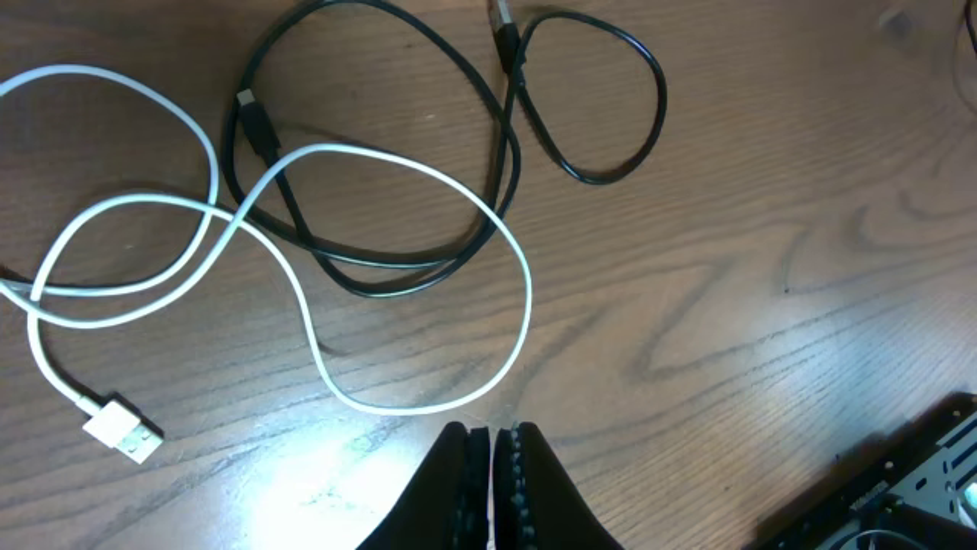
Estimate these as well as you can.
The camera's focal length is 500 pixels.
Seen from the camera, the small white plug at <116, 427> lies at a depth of 20 cm.
